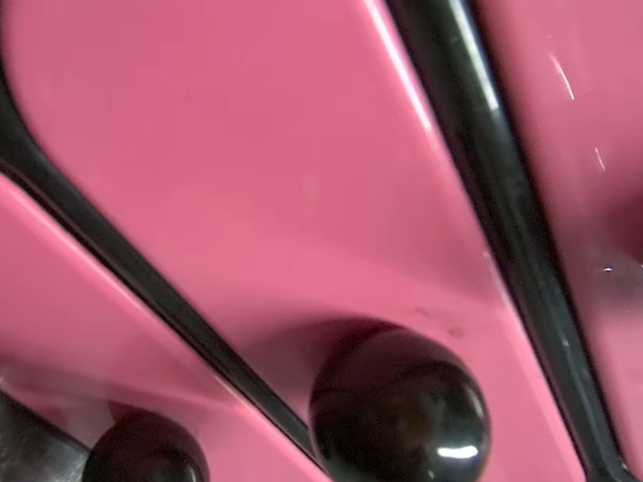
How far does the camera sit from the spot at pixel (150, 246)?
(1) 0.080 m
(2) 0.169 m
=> (1)
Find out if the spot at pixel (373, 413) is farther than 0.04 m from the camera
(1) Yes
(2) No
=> (1)
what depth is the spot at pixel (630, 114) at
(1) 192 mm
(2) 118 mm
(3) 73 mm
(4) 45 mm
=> (3)
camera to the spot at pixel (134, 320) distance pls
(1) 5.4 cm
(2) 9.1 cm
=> (2)
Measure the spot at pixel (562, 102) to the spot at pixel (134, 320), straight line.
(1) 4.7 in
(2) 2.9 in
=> (2)
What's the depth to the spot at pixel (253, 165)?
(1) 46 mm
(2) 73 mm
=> (2)
